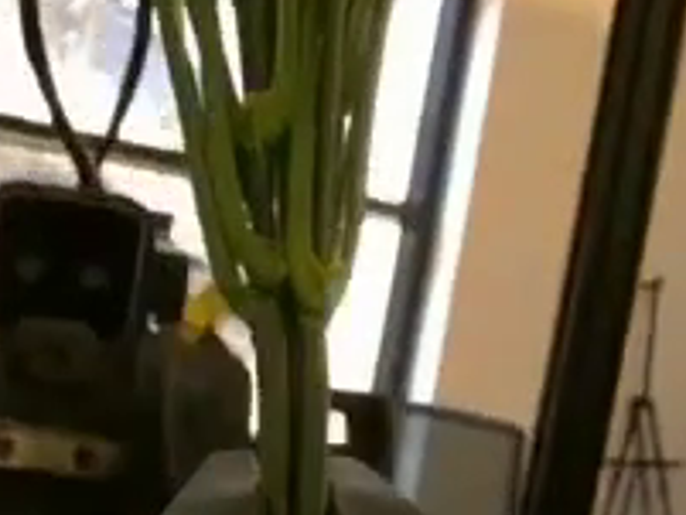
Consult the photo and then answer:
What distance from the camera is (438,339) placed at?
137.89 inches

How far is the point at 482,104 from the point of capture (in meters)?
3.52

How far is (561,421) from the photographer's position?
0.69m

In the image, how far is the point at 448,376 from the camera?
3490mm

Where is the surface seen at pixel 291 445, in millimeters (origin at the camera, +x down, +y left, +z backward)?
(16, 5, -95)

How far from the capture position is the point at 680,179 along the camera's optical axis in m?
3.28

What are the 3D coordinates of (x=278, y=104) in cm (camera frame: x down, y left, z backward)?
(-1.3, 0.6, -9.2)

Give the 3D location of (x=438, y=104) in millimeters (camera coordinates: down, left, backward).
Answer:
(-502, -298, -3759)

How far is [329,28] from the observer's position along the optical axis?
3.63 inches

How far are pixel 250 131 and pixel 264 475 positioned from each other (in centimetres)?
2.9

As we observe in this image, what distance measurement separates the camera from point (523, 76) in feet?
11.59

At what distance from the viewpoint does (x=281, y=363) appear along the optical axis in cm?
9.5

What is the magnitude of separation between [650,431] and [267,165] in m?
3.49

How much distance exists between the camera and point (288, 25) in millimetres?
92
